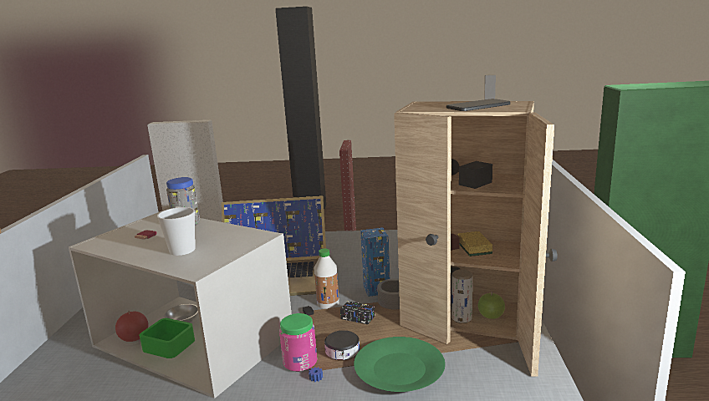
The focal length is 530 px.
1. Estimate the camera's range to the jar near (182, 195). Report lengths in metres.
1.35 m
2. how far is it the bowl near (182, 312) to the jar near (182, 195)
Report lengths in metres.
0.37 m
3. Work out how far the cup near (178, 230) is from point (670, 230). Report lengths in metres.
1.82 m
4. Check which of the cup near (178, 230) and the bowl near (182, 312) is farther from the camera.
The bowl
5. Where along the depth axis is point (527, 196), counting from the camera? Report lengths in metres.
1.16 m
